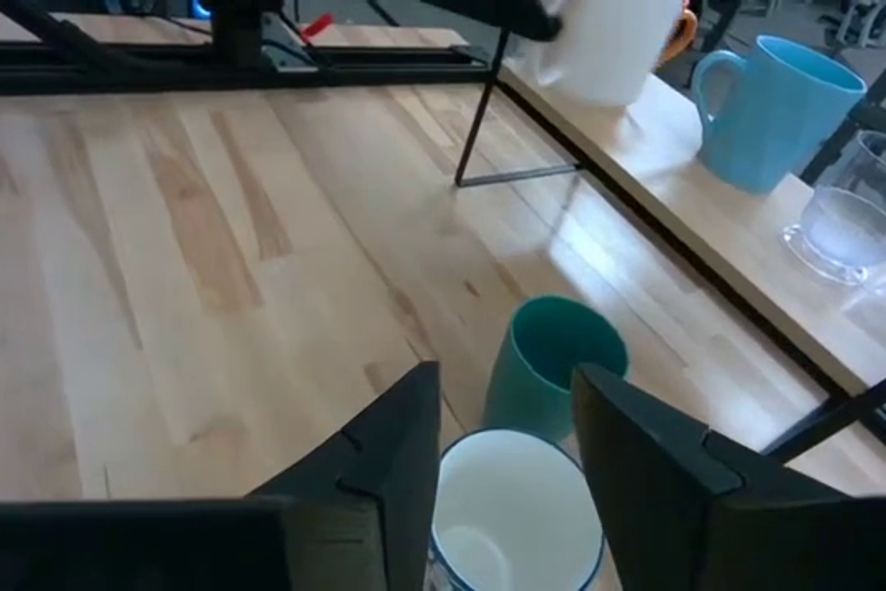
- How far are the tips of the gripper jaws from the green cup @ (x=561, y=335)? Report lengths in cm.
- 26.5 cm
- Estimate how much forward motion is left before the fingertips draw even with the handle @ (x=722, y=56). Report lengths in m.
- 0.356 m
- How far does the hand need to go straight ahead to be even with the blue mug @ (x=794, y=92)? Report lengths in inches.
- 12.4 in
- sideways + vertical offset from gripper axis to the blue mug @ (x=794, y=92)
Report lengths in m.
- Right: 0.224 m; up: 0.056 m
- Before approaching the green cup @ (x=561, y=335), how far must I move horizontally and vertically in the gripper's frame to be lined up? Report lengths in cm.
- Right: 5.2 cm; down: 10.2 cm
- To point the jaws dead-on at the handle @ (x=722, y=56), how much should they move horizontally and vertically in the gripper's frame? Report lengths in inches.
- Right: 7.3 in; up: 3.2 in
